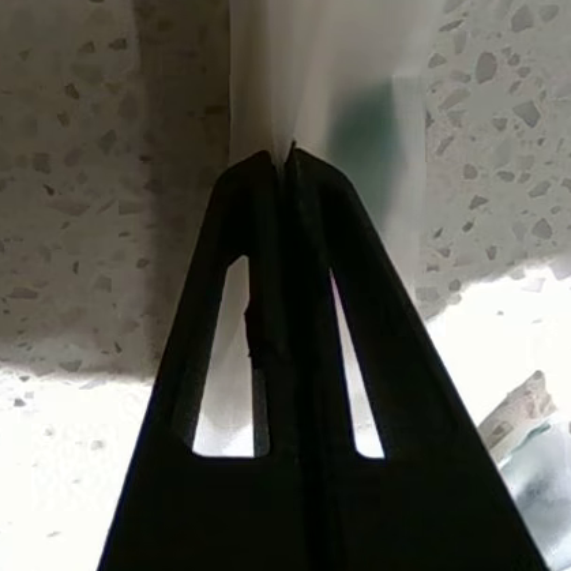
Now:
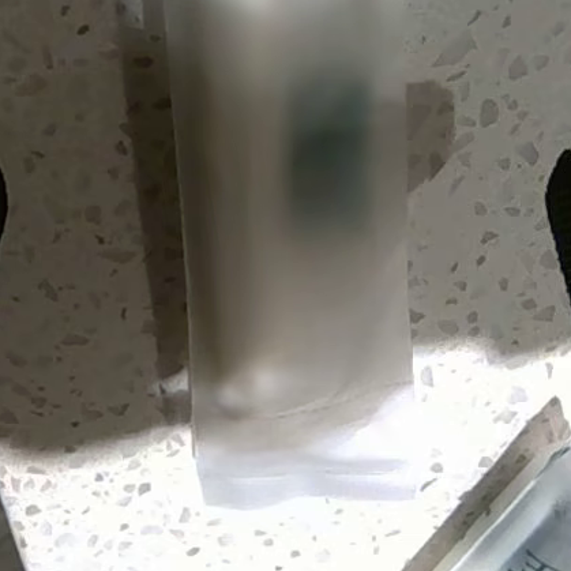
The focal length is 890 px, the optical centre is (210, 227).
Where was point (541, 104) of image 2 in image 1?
[546, 60]
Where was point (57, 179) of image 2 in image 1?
[1, 122]
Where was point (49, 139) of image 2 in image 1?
out of view
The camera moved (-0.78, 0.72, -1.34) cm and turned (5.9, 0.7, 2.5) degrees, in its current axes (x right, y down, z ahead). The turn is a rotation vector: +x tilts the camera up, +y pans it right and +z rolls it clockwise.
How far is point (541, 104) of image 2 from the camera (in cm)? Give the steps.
In image 1: (546, 60)
Lens distortion: small
With the camera's turn undone = (546, 60) rotated by (-5.9, -0.7, -2.5) degrees = (523, 140)
Disparity in y = 140 - 104 = 36 px
Pixels from centre = 140 - 227 = -87 px
Depth = (focal length · move down - pixels from centre · move ahead) / disparity = (890 · 0.72 - (-87) · (-1.34)) / 36 = (640.8 - 116.58) / 36 = 524.22 / 36 = 14.6 cm
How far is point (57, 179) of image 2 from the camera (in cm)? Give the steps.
In image 1: (1, 122)
Lens distortion: small
With the camera's turn undone = (1, 122) rotated by (-5.9, -0.7, -2.5) degrees = (-12, 223)
Disparity in x = -12 - 57 = -69 px
Pixels from centre = -12 - 210 = -222 px
Depth = (focal length · move right - pixels from centre · move ahead) / disparity = (890 · (-0.78) - (-222) · (-1.34)) / (-69) = (-694.2 - 297.48) / (-69) = -991.68 / (-69) = 14.4 cm
